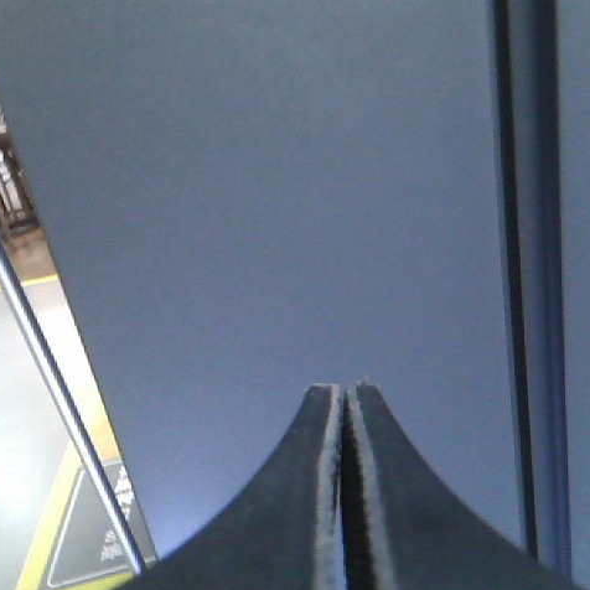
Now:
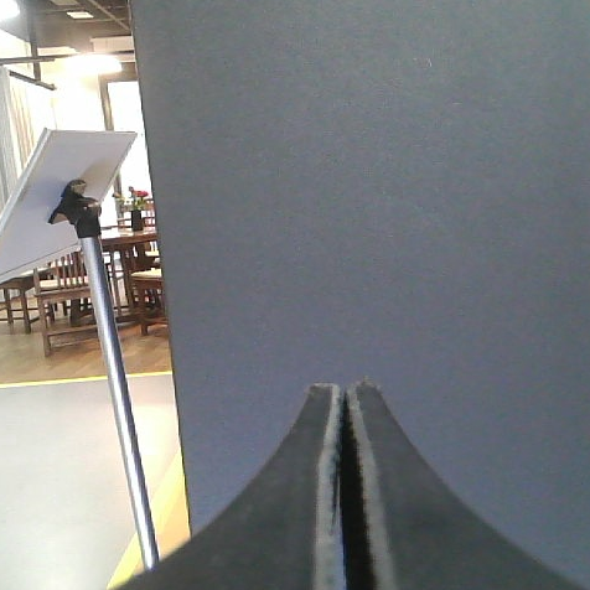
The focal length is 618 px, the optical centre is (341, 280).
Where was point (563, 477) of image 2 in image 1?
[468, 304]
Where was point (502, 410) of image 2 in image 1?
[406, 249]
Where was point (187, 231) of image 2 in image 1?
[37, 90]
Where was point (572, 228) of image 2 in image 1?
[460, 49]
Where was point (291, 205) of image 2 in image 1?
[154, 48]
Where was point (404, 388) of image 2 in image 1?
[307, 239]
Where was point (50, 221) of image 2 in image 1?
out of view
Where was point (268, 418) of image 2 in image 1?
[169, 287]
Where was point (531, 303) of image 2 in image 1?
[425, 135]
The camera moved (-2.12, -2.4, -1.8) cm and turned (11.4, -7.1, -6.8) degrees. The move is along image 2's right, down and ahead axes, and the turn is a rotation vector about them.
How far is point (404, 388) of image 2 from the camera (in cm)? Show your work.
Same point in image 1: (307, 239)
Lens distortion: small
Without the rotation = (307, 239) rotated by (-11.4, 7.1, 6.8) degrees = (382, 363)
Disparity in y = 363 − 388 = -25 px
Pixels from centre = 363 − 280 = 83 px
Depth = (focal length × move down − pixels from centre × move ahead) / disparity = (618 × (-2.4) − 83 × (-1.8)) / (-25) = (-1483.2 − (-149.4)) / (-25) = -1333.8 / (-25) = 53.4 cm
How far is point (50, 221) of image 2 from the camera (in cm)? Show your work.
Same point in image 1: out of view, so can't triangulate
Depth ≈ 76.4 cm
